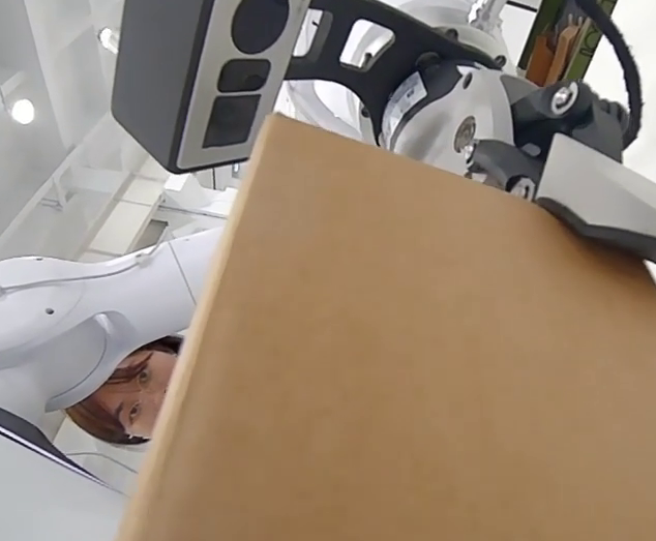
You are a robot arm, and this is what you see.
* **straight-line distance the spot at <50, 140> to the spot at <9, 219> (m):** 0.71
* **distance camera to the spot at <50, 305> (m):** 0.47
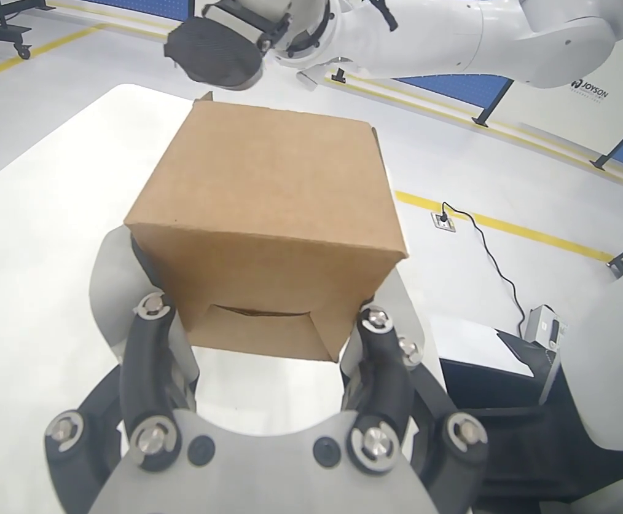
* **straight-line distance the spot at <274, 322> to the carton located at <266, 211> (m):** 0.05
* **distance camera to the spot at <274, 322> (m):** 0.12
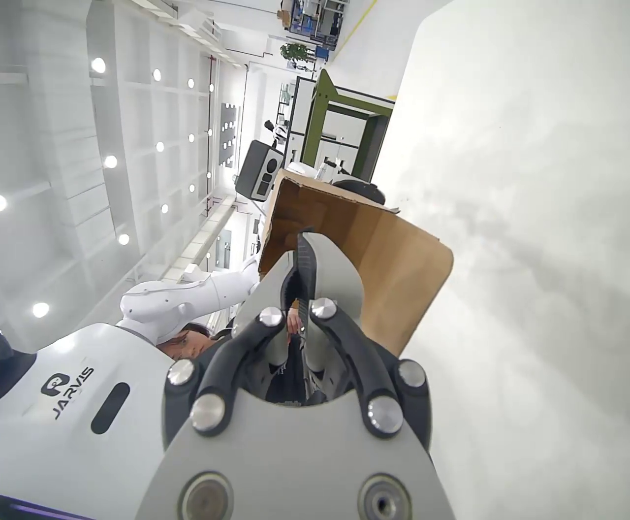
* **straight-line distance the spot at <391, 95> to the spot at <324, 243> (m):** 1.90
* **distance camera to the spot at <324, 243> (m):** 0.11
